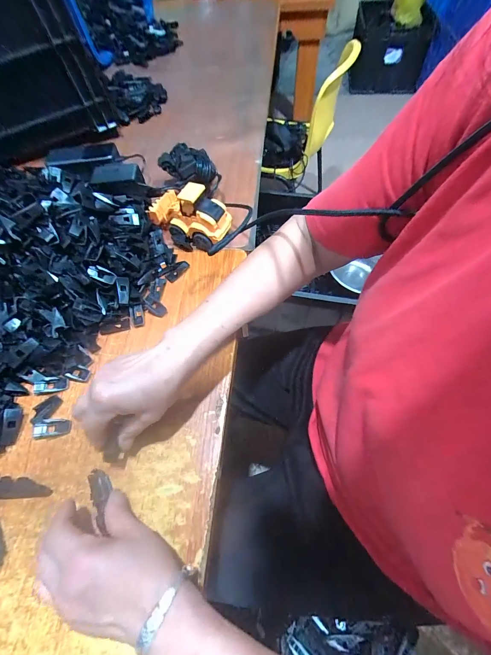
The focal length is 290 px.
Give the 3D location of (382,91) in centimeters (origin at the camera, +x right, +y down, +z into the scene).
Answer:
(101.9, -175.9, 212.6)

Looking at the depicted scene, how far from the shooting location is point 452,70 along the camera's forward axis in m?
0.186

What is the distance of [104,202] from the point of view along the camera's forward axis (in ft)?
1.480

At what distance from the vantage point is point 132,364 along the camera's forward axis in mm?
293

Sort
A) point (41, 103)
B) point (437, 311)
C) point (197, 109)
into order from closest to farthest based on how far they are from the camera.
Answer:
point (437, 311)
point (41, 103)
point (197, 109)

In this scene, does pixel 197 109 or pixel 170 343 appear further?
pixel 197 109

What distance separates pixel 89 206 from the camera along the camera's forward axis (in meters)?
0.425

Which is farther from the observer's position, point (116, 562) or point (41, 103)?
point (41, 103)

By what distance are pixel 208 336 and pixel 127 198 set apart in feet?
1.112

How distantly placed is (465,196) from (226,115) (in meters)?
0.834

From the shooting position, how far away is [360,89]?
2.034 metres

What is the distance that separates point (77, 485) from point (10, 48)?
0.765 metres

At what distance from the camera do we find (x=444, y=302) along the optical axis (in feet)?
0.637

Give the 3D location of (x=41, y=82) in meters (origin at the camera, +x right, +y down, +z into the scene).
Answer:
(-0.405, -0.485, 0.566)

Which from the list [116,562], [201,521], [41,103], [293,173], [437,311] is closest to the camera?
[437,311]

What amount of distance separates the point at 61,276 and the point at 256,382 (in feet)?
1.088

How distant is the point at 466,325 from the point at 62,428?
1.398ft

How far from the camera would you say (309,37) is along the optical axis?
1313 millimetres

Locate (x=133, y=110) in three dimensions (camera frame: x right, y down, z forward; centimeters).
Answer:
(-28.3, -54.8, 72.1)

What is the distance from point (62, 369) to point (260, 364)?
0.284 metres

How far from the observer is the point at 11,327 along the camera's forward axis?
14.64 inches

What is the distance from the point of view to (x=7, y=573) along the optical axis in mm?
293

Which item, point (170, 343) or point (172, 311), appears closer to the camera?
point (170, 343)
